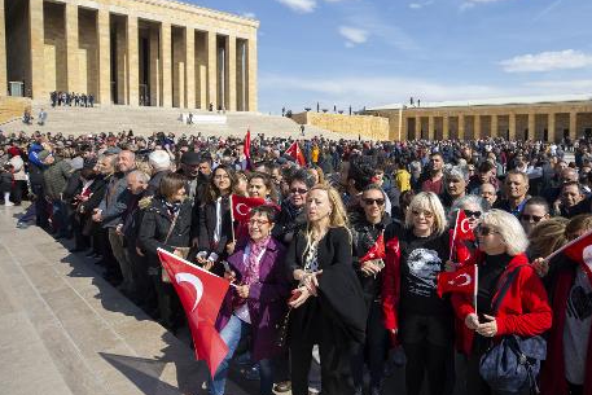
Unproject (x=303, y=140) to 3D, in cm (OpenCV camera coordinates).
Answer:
(68, -442, 3123)

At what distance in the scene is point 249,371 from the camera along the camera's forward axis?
157 inches

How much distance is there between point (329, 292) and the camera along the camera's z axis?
2.85m

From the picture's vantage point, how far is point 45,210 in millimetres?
9527

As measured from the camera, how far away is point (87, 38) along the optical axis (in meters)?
38.3

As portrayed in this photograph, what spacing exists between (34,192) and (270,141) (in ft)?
48.5

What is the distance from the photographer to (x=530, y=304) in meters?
2.25

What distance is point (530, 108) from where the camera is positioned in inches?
1740

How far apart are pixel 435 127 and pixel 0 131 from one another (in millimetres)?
47452

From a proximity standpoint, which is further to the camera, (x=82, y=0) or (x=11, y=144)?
(x=82, y=0)

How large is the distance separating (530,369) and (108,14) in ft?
136

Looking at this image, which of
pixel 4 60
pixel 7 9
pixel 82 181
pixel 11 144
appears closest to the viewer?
pixel 82 181

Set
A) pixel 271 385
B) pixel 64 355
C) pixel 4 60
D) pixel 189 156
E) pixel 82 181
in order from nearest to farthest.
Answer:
1. pixel 271 385
2. pixel 64 355
3. pixel 189 156
4. pixel 82 181
5. pixel 4 60

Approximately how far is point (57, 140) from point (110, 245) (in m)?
14.7

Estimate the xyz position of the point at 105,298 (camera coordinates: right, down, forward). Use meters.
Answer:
(-2.30, 1.22, 5.56)

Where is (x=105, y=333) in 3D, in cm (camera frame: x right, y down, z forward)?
(-190, 136, 463)

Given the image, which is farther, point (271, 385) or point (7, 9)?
point (7, 9)

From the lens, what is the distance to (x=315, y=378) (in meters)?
3.82

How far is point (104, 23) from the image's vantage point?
35.7m

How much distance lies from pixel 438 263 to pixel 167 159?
407 cm

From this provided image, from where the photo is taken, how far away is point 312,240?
3.11m

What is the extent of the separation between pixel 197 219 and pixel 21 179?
9.38 m

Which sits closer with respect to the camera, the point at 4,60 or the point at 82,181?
the point at 82,181
